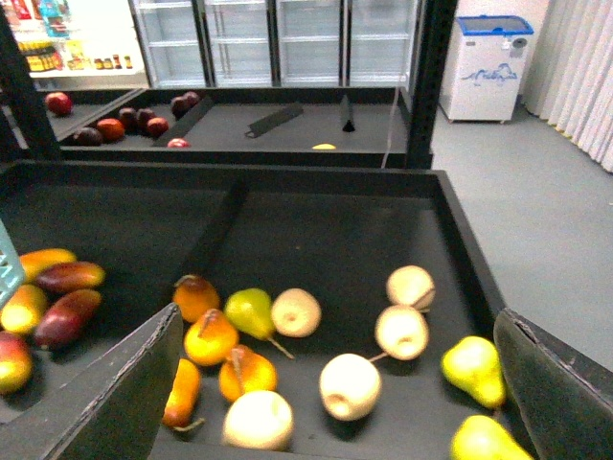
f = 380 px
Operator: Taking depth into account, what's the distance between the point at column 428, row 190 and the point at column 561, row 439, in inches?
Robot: Roughly 37.1 inches in a straight line.
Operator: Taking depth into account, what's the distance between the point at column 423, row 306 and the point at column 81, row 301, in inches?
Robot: Roughly 22.5 inches in a straight line.
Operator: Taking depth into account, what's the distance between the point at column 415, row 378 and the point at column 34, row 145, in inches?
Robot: Roughly 46.0 inches in a straight line.
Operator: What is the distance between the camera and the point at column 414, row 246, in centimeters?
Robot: Approximately 81.9 centimeters.
